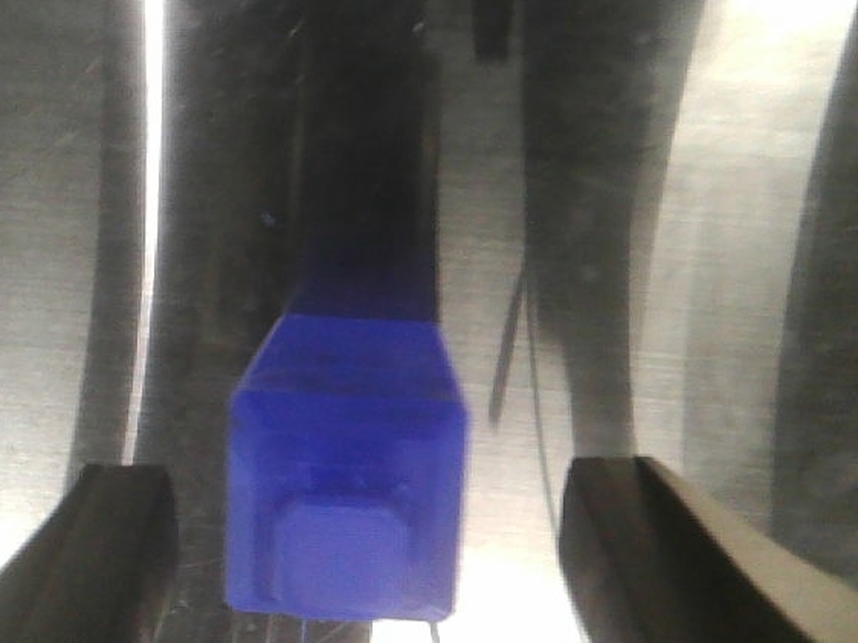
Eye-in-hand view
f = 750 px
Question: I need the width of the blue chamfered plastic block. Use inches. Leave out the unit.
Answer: 1.7

